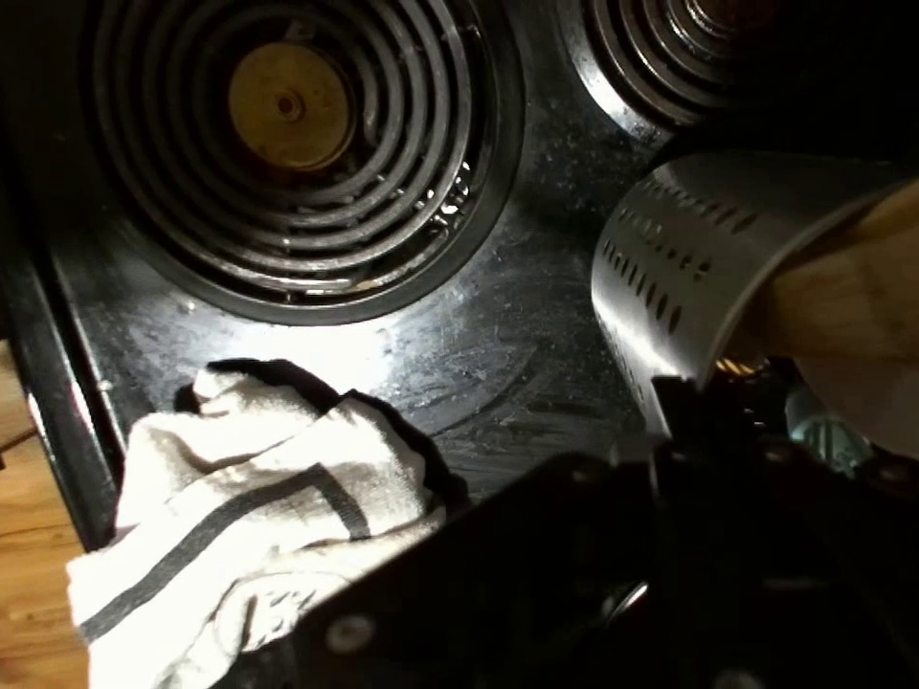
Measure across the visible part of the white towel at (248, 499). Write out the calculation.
Actual size ≈ 18.9 cm
Edges: (74, 622), (376, 409)
Apparent size = sqrt((376 - 74)^2 + (622 - 409)^2) = 370 px
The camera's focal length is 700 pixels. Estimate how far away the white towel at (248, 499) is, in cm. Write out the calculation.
Depth = focal length * actual size / apparent size = 700 * 18.9 / 370 = 35.8 cm
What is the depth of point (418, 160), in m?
0.368
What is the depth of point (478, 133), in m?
0.366
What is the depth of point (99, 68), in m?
0.346
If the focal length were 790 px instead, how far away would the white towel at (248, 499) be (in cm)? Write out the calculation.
Depth = focal length * actual size / apparent size = 790 * 18.9 / 370 = 40.4 cm
